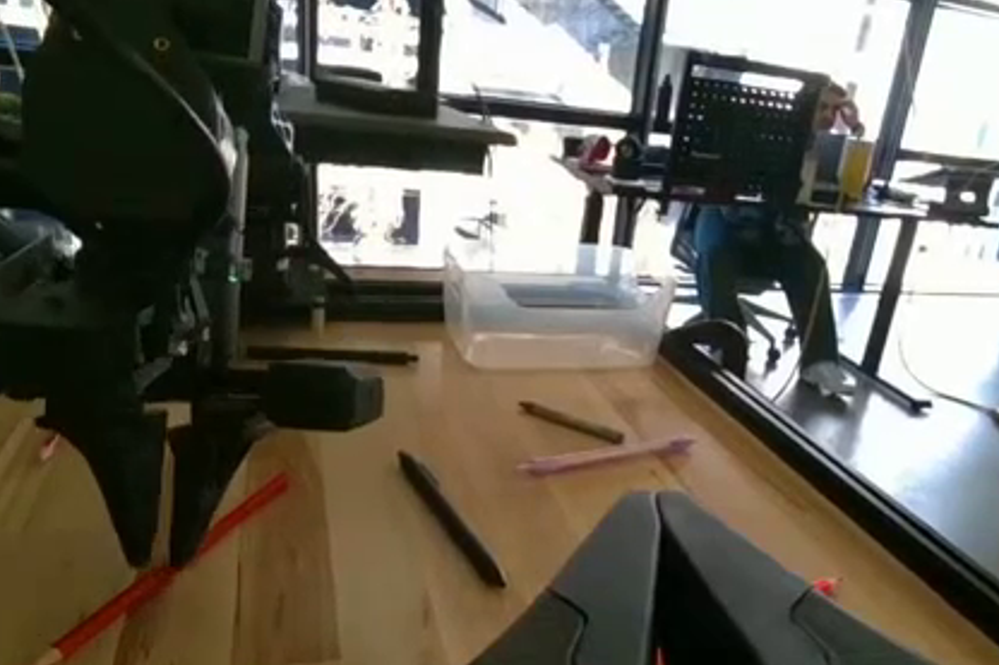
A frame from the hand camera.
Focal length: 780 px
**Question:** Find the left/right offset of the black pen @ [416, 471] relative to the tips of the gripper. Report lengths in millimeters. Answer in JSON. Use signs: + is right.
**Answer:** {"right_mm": -116}

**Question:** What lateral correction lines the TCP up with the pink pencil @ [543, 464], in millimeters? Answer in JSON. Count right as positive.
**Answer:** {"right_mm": -40}

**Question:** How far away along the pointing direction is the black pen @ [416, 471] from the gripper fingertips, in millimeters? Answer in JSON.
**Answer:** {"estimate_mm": 333}

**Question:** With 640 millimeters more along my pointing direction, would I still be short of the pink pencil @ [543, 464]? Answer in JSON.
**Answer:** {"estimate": false}

